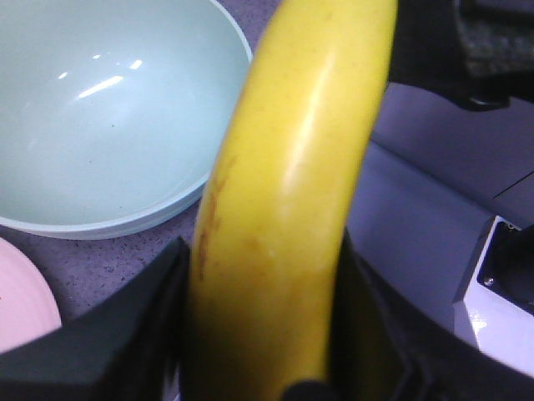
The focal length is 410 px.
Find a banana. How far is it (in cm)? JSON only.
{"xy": [275, 205], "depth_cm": 9.4}
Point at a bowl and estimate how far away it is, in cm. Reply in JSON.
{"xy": [121, 89], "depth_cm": 33.7}
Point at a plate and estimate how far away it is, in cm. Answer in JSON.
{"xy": [28, 308], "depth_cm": 25.7}
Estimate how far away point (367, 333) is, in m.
0.088
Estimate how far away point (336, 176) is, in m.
0.099
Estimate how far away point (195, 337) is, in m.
0.101
